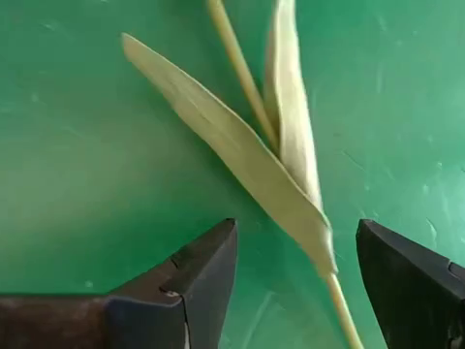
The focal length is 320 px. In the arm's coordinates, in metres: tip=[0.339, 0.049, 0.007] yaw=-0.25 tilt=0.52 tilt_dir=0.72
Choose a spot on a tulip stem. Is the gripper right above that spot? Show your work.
Tulip stem: at (338, 305)
Where the gripper would land: (287, 233)
Offset right in the image ~ 0.020 m
Offset up in the image ~ -0.027 m
Image right, in the arm's axes = (cos(yaw), sin(yaw)) = (cos(-0.25), sin(-0.25)) = (0.969, -0.247)
Image up, in the arm's axes = (-sin(yaw), cos(yaw)) = (0.247, 0.969)
Move = offset right * image right + offset up * image up = 0.020 * (0.969, -0.247) + (-0.027) * (0.247, 0.969) = (0.013, -0.031) m
Goal = tip + move = (0.339, 0.049) + (0.013, -0.031) = (0.352, 0.018) m
Distance to move = sqrt(0.013**2 + (-0.031)**2) = 0.034 m
Lined up (within 0.02 m)? 0.034 >= 0.02, so no
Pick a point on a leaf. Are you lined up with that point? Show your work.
Leaf: at (228, 145)
Where the gripper would land: (287, 233)
Offset right in the image ~ -0.022 m
Offset up in the image ~ 0.029 m
Image right, in the arm's axes = (cos(yaw), sin(yaw)) = (cos(-0.25), sin(-0.25)) = (0.969, -0.247)
Image up, in the arm's axes = (-sin(yaw), cos(yaw)) = (0.247, 0.969)
Move = offset right * image right + offset up * image up = -0.022 * (0.969, -0.247) + 0.029 * (0.247, 0.969) = (-0.014, 0.034) m
Goal = tip + move = (0.339, 0.049) + (-0.014, 0.034) = (0.325, 0.083) m
Distance to move = sqrt((-0.014)**2 + 0.034**2) = 0.037 m
Lined up (within 0.02 m)? 0.037 >= 0.02, so no
